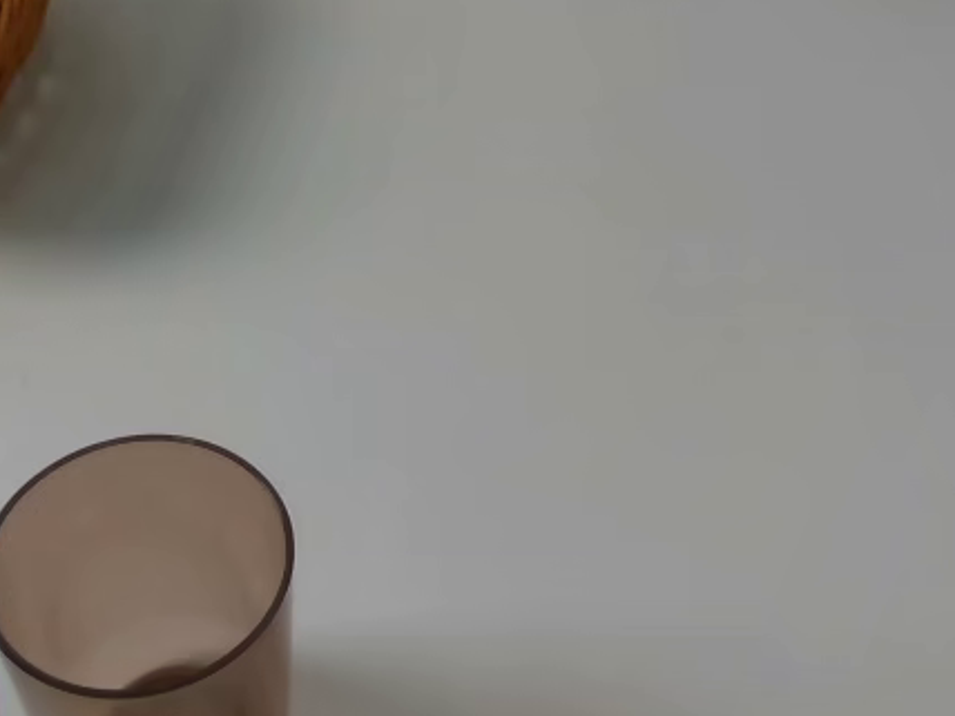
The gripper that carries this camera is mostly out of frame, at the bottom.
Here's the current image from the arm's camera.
1. distance from camera to the brown cup at (141, 627)?
385 mm.
2. Is the brown cup at (141, 627) left or right of the gripper, and by how much?
98 mm to the left.
